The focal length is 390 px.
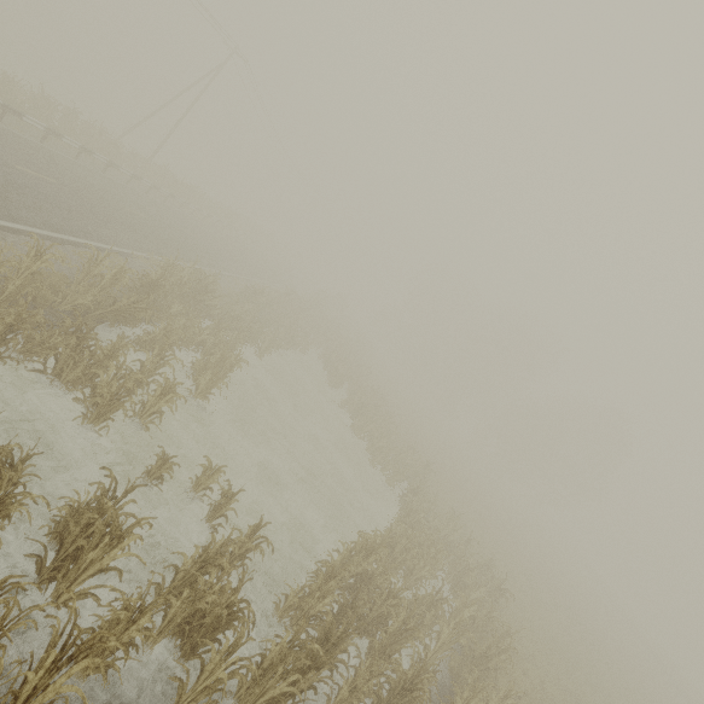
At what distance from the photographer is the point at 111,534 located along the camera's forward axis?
5334mm

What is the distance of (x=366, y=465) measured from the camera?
2069 cm

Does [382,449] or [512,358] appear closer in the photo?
[382,449]

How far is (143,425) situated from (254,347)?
1102 cm

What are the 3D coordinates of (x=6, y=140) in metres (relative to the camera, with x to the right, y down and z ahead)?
(-13.25, -8.11, 14.63)

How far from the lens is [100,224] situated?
15.5m

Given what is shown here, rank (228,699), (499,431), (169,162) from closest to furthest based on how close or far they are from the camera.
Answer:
(228,699) < (499,431) < (169,162)

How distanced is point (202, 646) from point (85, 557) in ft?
8.40

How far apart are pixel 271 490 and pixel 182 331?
6246 millimetres

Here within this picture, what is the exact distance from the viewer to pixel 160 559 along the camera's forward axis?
749 centimetres

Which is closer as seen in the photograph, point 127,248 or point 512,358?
point 127,248

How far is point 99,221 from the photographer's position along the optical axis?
15603mm

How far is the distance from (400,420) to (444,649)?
22299 mm

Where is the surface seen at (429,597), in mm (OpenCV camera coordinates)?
(2329, 7383, 11661)

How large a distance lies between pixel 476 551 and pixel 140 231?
23.9 meters

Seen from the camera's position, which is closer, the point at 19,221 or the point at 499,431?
the point at 19,221

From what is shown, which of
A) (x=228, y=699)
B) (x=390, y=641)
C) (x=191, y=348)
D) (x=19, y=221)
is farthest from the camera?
(x=191, y=348)

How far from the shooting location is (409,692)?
7422 mm

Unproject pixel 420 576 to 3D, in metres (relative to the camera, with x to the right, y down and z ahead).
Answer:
(2.32, 7.57, 13.05)
